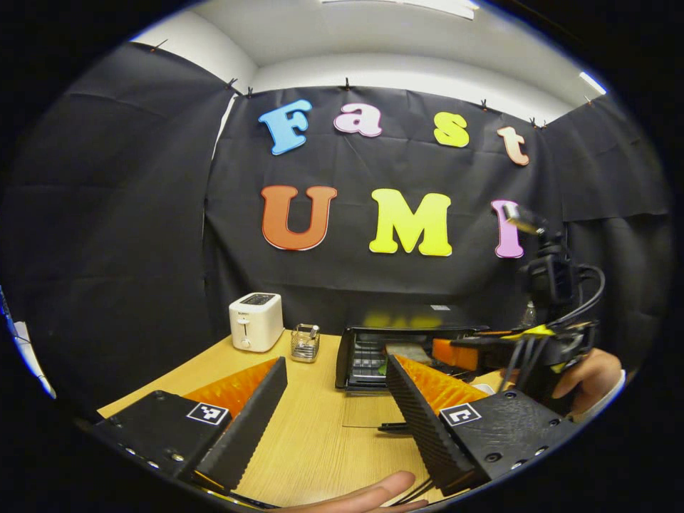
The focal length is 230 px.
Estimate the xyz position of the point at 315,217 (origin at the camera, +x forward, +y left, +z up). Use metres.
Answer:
(0.868, 0.103, 0.171)

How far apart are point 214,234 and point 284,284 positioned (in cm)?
38.1

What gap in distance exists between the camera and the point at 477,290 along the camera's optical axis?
0.79 meters

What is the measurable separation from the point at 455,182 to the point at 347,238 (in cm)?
55.5

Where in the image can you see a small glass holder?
(305, 343)

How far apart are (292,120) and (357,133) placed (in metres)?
0.32

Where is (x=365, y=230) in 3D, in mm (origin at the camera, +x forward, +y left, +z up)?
(857, -91, 112)

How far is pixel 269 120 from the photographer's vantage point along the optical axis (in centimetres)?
86.4

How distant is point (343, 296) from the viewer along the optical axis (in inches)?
32.91

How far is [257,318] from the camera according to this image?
542 mm

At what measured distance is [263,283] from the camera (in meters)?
0.86

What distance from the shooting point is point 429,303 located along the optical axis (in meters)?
0.81

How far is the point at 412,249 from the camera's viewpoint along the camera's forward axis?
0.84m

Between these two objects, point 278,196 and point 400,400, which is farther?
point 278,196

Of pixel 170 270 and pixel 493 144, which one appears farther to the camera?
pixel 493 144

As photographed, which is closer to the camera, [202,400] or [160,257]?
[202,400]

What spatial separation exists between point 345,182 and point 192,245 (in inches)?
26.53

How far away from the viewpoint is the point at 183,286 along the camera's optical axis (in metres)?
0.71

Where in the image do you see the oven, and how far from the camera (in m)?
(358, 335), 0.399 m
